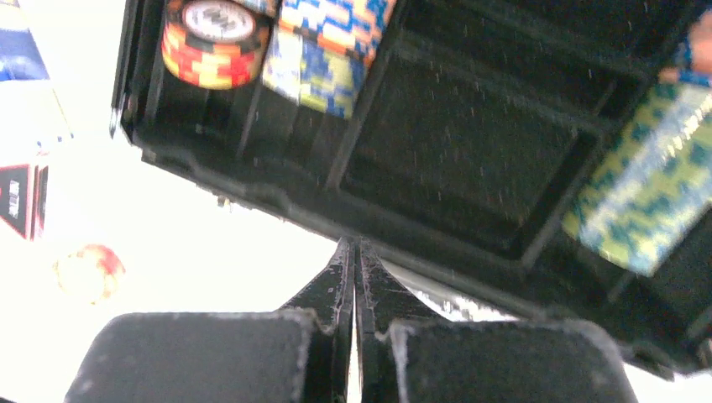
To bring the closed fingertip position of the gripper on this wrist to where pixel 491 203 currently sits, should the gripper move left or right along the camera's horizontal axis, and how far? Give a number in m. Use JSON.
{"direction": "right", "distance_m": 0.065}

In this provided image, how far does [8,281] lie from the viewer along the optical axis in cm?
24.3

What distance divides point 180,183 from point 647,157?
0.225m

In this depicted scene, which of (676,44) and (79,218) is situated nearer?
(676,44)

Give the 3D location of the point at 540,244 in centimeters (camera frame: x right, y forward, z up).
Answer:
(8.3, 16.5, -2.0)

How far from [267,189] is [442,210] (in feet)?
0.269

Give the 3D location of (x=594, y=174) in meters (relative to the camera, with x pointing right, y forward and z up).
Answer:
(0.101, 0.154, 0.012)

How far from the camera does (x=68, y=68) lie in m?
0.189

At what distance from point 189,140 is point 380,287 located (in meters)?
0.118

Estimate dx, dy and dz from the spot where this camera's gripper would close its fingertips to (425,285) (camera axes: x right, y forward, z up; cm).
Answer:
(3.2, 1.5, -2.1)

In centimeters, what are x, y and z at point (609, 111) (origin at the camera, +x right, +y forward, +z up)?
(10.8, 15.5, 3.9)

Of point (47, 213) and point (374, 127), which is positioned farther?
point (47, 213)

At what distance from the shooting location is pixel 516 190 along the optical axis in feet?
0.560

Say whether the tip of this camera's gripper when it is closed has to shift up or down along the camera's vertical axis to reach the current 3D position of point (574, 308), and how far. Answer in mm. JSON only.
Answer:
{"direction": "down", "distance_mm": 33}

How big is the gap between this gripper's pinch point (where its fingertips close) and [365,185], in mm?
32

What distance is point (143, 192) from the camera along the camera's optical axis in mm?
210

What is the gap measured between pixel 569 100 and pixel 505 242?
69 millimetres

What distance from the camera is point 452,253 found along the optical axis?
16.5cm

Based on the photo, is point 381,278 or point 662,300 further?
point 662,300

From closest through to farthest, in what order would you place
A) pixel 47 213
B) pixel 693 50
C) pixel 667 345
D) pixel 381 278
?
pixel 381 278, pixel 693 50, pixel 667 345, pixel 47 213

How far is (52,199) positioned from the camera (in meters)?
0.217

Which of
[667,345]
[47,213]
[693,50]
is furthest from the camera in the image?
[47,213]

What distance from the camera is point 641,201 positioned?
5.63 inches

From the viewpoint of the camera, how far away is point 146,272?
0.751 ft

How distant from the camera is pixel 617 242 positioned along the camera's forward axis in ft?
0.484

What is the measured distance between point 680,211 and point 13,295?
38.3cm

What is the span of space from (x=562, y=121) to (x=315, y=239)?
0.454 ft
